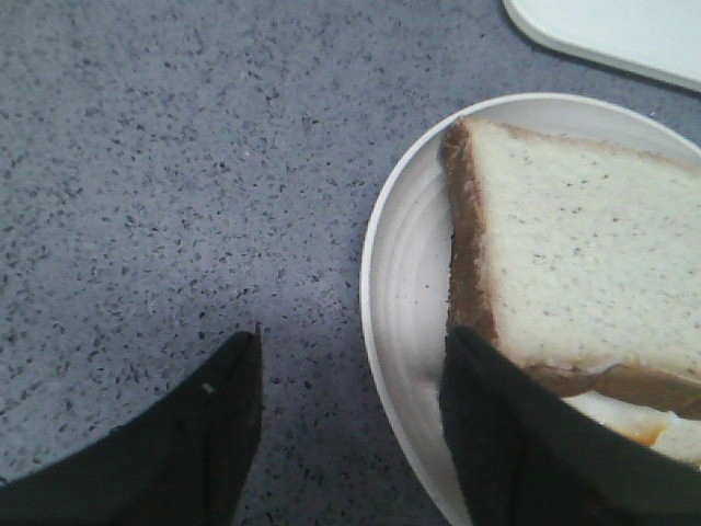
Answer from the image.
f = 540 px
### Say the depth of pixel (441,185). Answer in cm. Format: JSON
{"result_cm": 22.9}

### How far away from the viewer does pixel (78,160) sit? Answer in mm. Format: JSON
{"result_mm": 206}

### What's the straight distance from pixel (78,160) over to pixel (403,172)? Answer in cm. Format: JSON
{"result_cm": 12.4}

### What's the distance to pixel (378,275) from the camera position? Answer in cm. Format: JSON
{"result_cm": 19.6}

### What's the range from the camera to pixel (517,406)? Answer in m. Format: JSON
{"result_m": 0.084}

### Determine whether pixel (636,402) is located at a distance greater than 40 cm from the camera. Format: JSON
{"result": false}

